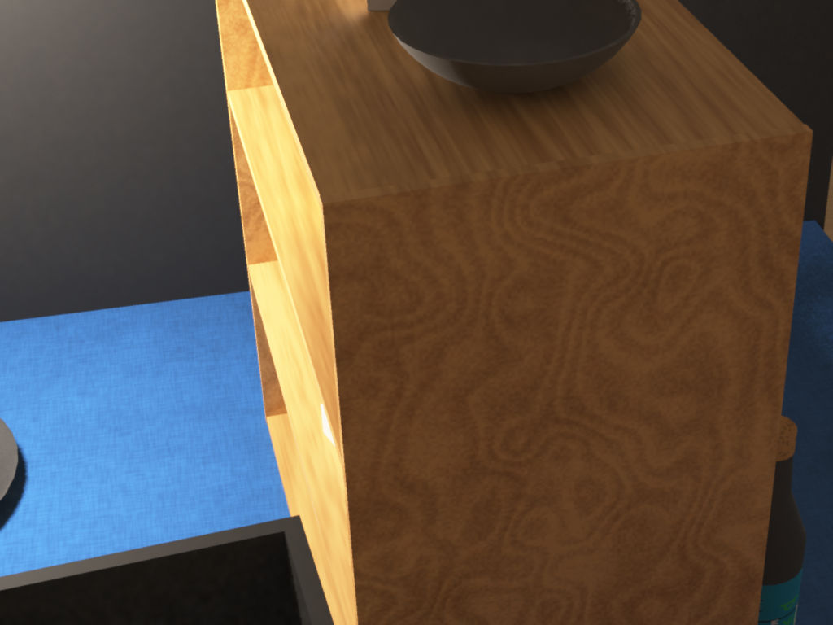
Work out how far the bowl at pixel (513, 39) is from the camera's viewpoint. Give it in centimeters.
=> 89.2
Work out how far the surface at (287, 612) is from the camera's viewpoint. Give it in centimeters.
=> 109.8
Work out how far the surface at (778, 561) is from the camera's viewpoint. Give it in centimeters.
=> 105.9
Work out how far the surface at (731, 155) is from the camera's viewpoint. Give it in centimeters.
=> 78.4
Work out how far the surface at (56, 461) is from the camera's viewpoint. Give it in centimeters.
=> 140.6
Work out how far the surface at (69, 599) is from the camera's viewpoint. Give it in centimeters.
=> 103.9
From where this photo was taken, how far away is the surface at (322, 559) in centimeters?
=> 126.9
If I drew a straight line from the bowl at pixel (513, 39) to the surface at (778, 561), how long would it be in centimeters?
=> 41.8
